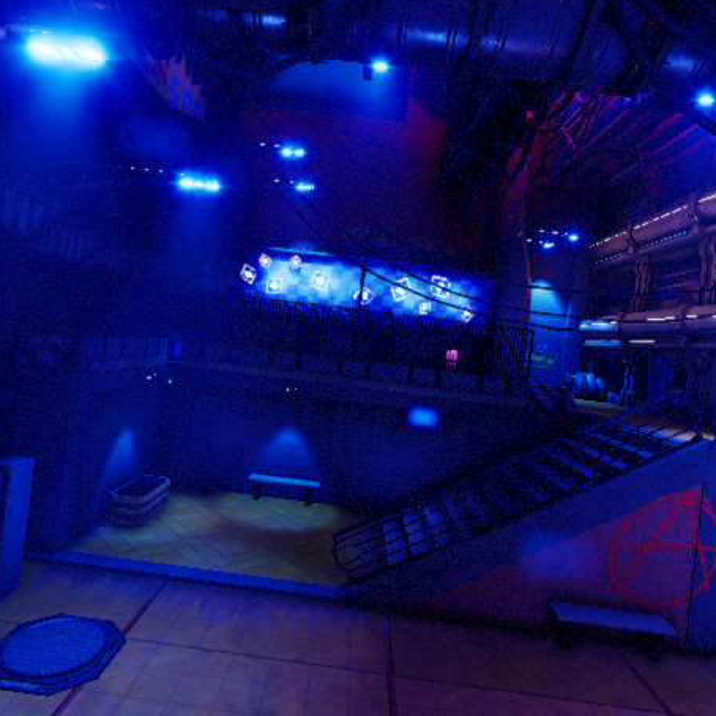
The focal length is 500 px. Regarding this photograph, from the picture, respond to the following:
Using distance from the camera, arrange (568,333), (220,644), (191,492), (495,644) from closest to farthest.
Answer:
(220,644) < (495,644) < (191,492) < (568,333)

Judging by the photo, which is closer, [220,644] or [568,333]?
[220,644]

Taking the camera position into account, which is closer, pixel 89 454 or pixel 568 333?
pixel 89 454

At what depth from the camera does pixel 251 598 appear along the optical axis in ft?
37.3

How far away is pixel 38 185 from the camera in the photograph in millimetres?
9113

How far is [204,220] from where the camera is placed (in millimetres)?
18630

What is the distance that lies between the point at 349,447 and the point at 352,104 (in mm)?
17363

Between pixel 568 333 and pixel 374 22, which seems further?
pixel 568 333

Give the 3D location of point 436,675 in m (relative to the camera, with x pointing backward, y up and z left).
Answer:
(-9.57, -5.81, -1.42)

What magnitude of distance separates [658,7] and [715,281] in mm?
17179

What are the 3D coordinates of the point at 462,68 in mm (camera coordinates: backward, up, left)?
(-7458, 4368, -1568)

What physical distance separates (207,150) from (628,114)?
57.9 feet

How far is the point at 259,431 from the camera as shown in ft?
59.2

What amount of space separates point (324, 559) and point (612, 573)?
6.91 m

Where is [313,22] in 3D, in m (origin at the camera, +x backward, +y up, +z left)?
(-7.10, 4.87, 0.66)

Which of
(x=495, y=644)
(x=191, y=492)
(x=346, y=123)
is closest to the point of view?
(x=495, y=644)

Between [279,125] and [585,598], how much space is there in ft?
76.5

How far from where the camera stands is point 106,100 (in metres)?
12.1

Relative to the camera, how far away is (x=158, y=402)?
17.3m

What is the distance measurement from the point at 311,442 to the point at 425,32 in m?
13.6

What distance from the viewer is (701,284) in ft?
69.4

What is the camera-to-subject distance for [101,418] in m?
13.5

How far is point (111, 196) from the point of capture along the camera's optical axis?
12.5m
